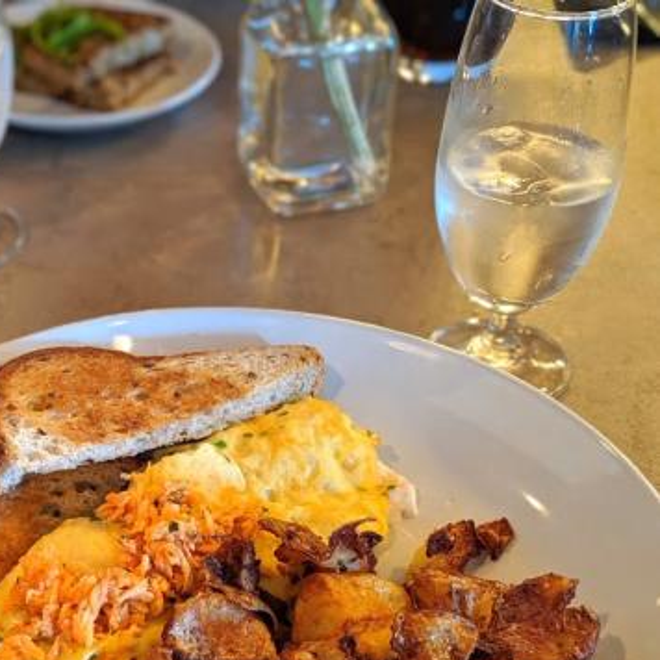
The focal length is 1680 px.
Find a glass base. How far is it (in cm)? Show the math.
Position in the image: (510, 351)
Endpoints: (438, 329), (570, 375)
Span in the image = √((570 − 438)² + (375 − 329)²) = 140 px
Real span ≈ 5.8 cm
Distance from the camera = focal length × real span / span in the image = 1680 × 5.8 / 140 = 69.6 cm
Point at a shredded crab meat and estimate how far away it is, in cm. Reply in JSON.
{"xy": [123, 586], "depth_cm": 54.1}
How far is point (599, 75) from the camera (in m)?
0.58
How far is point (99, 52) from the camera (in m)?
0.82
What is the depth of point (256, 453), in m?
0.60
